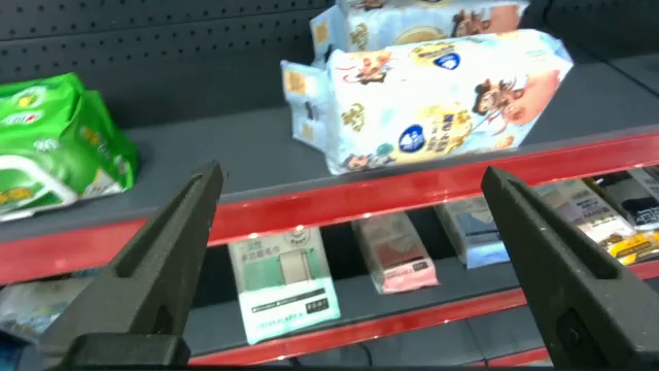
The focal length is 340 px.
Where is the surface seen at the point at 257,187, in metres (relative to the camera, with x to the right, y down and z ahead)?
(-0.071, -0.004, 0.330)

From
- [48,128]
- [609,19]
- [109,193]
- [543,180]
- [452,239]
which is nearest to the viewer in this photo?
[48,128]

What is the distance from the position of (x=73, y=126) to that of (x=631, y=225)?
3.020 ft

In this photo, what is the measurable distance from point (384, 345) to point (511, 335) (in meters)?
0.367

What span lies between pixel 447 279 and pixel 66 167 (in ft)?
2.105

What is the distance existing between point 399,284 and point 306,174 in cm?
40.3

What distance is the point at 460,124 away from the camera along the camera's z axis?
1.007 feet

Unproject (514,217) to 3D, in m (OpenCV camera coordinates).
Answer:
(0.059, 0.009, 0.108)

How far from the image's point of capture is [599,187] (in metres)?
0.741

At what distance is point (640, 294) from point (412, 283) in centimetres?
61.1

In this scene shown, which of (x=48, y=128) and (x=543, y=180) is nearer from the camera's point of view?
(x=48, y=128)

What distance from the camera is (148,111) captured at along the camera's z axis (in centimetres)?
41.7

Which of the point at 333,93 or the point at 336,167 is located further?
the point at 336,167

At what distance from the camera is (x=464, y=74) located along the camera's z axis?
27.7 centimetres

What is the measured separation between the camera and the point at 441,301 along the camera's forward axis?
0.660 metres

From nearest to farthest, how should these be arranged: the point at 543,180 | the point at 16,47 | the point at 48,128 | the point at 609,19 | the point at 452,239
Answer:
the point at 48,128
the point at 543,180
the point at 16,47
the point at 609,19
the point at 452,239

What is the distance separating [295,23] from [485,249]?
552 millimetres

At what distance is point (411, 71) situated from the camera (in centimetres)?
27.7

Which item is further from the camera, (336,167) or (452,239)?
(452,239)

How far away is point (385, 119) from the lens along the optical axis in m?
0.284

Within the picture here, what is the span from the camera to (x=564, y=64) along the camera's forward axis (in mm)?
288

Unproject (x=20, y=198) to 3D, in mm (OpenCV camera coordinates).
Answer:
(-262, 6, 285)

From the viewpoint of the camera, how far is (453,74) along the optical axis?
0.277 metres
